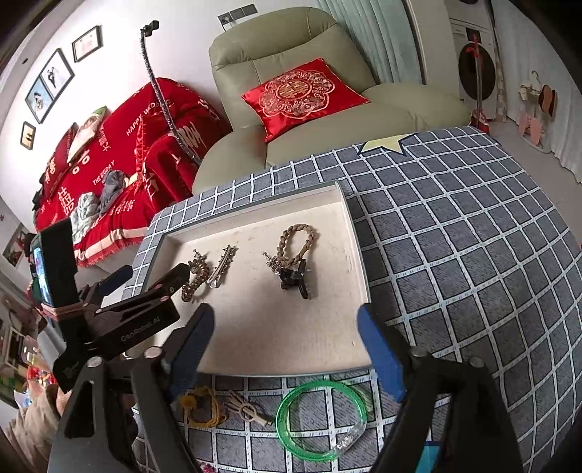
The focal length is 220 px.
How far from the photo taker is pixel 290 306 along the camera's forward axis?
21.8 cm

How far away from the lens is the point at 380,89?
69.1 cm

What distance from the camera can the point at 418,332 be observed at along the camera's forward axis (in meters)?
0.159

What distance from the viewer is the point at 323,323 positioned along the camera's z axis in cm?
19.7

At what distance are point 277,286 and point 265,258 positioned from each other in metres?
0.042

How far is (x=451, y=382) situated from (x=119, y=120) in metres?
1.803

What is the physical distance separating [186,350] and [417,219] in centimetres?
25.5

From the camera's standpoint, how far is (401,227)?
0.228m

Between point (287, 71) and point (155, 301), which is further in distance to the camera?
point (287, 71)

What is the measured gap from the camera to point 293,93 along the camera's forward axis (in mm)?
707

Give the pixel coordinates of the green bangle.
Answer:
(320, 418)

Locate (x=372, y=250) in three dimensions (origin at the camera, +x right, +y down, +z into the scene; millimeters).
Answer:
(93, 2, 226)

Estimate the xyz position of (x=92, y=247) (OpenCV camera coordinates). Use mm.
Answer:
(-1163, -4, 978)

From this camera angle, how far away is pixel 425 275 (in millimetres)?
186

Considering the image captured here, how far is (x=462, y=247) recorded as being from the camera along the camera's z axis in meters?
0.183

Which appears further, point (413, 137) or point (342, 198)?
point (413, 137)

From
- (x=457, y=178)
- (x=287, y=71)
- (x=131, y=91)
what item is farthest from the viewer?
(x=131, y=91)

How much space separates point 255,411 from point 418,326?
0.531 ft
